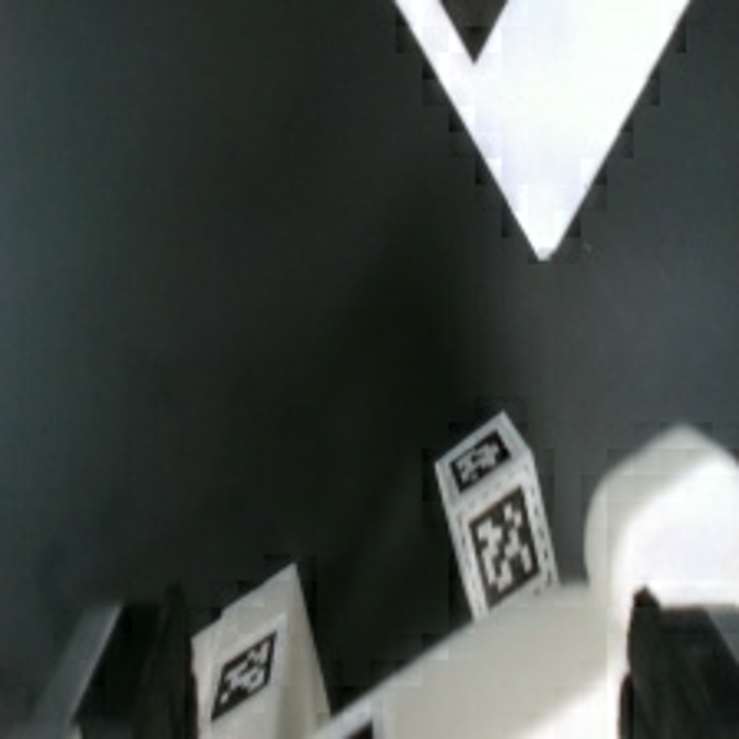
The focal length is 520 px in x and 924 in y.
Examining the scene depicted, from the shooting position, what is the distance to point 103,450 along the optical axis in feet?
0.643

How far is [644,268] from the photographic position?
0.203 m

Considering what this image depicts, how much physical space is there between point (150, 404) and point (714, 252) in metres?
0.219

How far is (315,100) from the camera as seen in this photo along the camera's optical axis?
0.187 m

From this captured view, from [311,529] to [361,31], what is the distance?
0.107m

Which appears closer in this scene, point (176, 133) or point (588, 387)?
point (176, 133)

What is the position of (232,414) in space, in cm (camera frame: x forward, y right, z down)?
(19.8, -5.4, 1.1)

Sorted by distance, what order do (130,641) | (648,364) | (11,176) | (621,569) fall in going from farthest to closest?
(648,364)
(11,176)
(621,569)
(130,641)

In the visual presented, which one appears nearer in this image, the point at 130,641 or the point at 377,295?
the point at 130,641

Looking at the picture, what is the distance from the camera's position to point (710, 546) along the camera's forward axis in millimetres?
114

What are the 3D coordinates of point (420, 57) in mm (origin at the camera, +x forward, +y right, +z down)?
(188, 17, -62)

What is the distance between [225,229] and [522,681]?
0.133 meters

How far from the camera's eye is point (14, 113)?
0.593 ft

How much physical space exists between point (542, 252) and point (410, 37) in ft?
0.221

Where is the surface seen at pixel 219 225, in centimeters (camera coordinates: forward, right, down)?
(19.0, -5.7, -2.8)

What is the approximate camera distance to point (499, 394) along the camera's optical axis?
20.4 centimetres

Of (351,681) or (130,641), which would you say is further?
(351,681)

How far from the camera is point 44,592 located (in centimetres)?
20.1

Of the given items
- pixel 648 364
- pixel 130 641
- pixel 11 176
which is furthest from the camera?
pixel 648 364

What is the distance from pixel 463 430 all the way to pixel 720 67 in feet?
0.405

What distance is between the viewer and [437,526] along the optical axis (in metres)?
0.208

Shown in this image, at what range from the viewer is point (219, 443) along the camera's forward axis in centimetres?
19.9

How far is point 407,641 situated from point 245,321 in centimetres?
9.7
